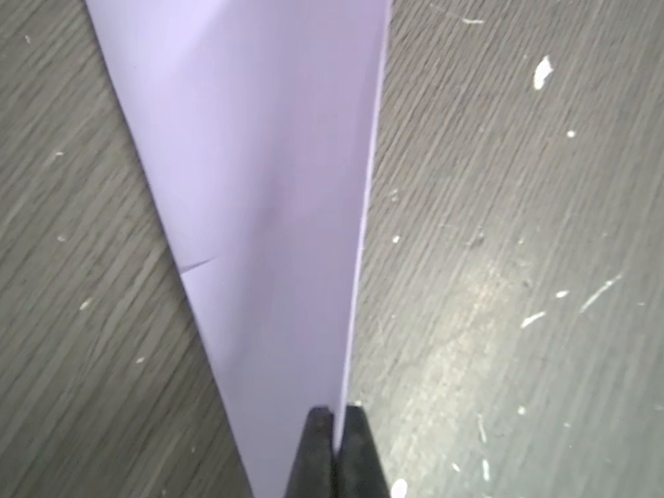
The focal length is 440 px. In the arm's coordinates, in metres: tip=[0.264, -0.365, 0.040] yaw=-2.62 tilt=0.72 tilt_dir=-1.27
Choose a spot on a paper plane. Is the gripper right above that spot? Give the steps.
Paper plane: at (252, 81)
Going straight down, the gripper lands at: (308, 409)
Error right in the image ≈ -0.018 m
Error up in the image ≈ 0.087 m
Image right, in the arm's axes = (cos(yaw), sin(yaw)) = (cos(-2.62), sin(-2.62)) = (-0.867, -0.498)
Image up, in the arm's axes = (-sin(yaw), cos(yaw)) = (0.498, -0.867)
Move = error right · image right + error up · image up = -0.018 · (-0.867, -0.498) + 0.087 · (0.498, -0.867) = (0.059, -0.066) m
Goal = tip + move = (0.264, -0.365) + (0.059, -0.066) = (0.323, -0.431) m
Distance to move = √(0.059² + (-0.066)²) = 0.089 m
Lined up (within 0.02 m)? 0.089 ≥ 0.02, so no
